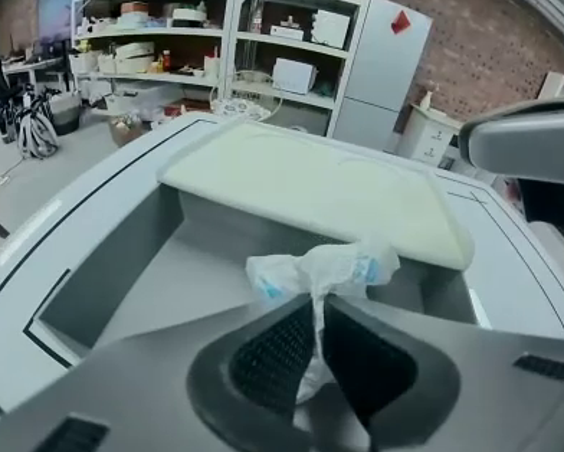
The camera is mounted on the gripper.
Operator: I'm trying to figure out if the surface at (x=371, y=102) or the surface at (x=148, y=87) is closer to the camera. Which?
A: the surface at (x=148, y=87)
B: the surface at (x=371, y=102)
Robot: B
Operator: Tell me if the surface at (x=256, y=114) is beyond 0.7 m from the camera.
A: No
B: Yes
Robot: B
Operator: Which one's further back, the surface at (x=390, y=38) or the surface at (x=405, y=121)?
A: the surface at (x=405, y=121)
B: the surface at (x=390, y=38)
Robot: A
Operator: How far is the surface at (x=409, y=143) from where the picture was taken?
A: 1.93 m
B: 0.97 m
C: 0.48 m
Robot: A
Operator: Tell me the distance between the camera and the surface at (x=422, y=7).
A: 2.54 m
B: 5.36 m
C: 1.21 m
D: 0.57 m
Robot: C
Operator: How far does the surface at (x=422, y=7) sit from the surface at (x=390, y=38)?
A: 2.75 m
B: 0.90 m
C: 1.57 m
Robot: B
